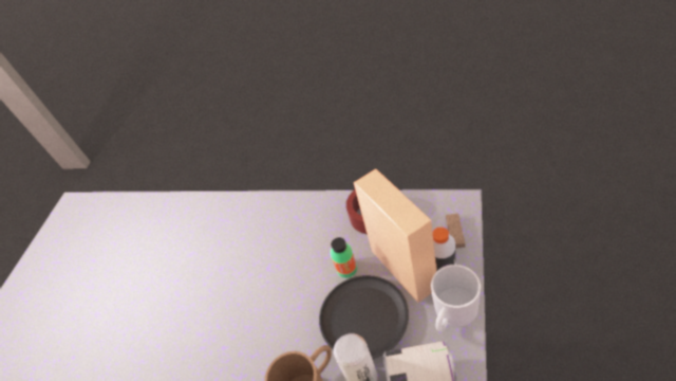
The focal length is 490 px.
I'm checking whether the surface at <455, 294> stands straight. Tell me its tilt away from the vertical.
approximately 90 degrees
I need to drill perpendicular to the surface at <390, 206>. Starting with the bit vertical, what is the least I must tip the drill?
approximately 0 degrees
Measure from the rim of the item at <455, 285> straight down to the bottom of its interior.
approximately 72 mm
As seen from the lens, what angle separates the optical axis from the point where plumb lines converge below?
approximately 43 degrees
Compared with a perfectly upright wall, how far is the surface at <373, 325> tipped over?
approximately 90 degrees
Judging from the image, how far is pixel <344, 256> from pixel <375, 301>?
approximately 105 mm
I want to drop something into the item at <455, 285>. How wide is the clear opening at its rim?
approximately 79 mm
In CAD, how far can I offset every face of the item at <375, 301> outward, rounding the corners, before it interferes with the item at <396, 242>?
approximately 15 mm
